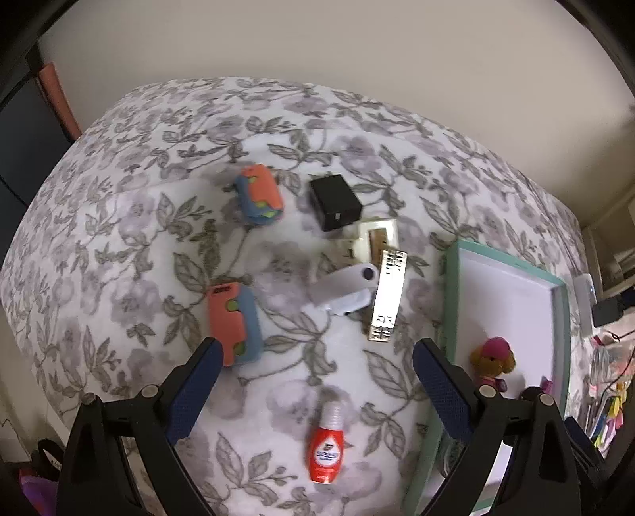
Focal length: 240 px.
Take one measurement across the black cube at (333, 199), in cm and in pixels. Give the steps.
True size: about 5.8 cm
Opposite edges: (323, 176), (346, 226)
Size in the image = sqrt((346 - 323)^2 + (226 - 176)^2) = 55 px
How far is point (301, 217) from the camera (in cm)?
25.3
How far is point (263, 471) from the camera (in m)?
0.159
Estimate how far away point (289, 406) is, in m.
0.186
